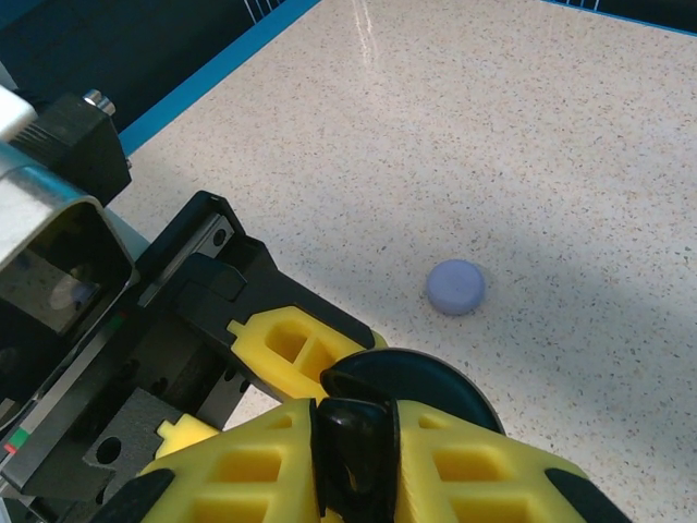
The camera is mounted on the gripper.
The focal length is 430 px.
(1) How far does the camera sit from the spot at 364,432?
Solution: Maybe 7.9 centimeters.
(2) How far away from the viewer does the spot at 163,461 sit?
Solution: Looks like 6.6 centimeters.
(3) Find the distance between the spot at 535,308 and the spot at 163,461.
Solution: Somewhere around 34.3 centimeters.
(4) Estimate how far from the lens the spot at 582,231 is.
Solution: Estimated at 38.0 centimeters.
